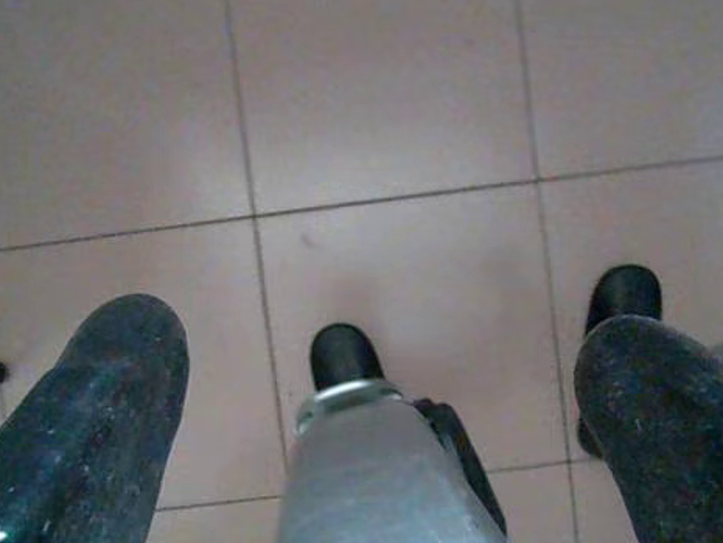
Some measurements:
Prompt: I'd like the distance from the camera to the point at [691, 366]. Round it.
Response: 8 centimeters

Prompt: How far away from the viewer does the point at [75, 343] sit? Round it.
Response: 8 centimeters

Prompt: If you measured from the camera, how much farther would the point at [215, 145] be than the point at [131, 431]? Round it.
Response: 59 centimeters

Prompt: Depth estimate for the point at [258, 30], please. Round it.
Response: 66 centimeters

